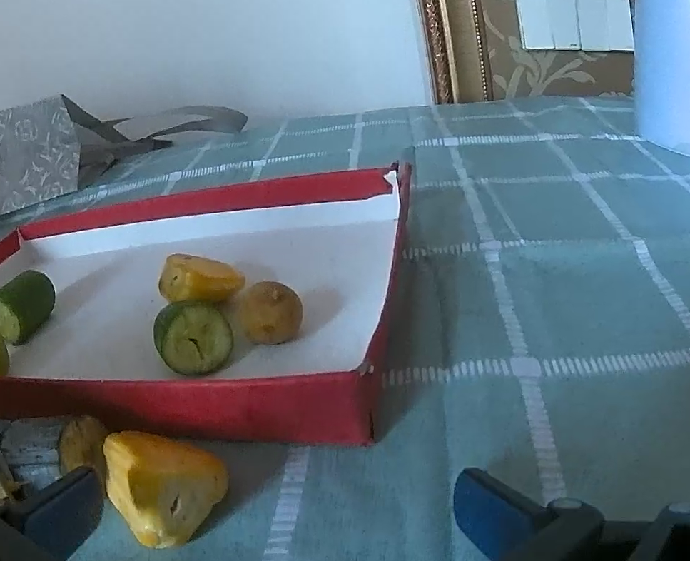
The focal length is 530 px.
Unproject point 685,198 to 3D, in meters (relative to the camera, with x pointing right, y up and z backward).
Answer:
(0.250, 0.067, -0.329)

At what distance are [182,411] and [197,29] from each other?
0.730 m

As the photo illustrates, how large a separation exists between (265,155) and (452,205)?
0.789ft

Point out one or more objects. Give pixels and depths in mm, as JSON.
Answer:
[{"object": "checked tabletop", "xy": [616, 332], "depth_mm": 218}, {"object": "red tray", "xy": [123, 390], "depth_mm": 181}]

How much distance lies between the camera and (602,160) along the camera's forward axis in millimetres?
401

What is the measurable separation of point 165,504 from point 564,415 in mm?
143

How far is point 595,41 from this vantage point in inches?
24.81

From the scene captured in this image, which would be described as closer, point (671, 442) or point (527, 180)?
point (671, 442)

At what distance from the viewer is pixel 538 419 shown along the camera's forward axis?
18.2cm

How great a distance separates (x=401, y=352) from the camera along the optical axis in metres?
0.228

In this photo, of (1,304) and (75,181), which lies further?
(75,181)

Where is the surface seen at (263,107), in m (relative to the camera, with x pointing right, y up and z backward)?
(-0.122, 0.275, -0.802)

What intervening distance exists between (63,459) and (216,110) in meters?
0.544

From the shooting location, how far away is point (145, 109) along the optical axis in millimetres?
803

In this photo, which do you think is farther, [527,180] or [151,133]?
[151,133]

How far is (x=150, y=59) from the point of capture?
764 millimetres

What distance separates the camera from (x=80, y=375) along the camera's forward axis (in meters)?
0.244

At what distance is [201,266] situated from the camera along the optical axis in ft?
0.871
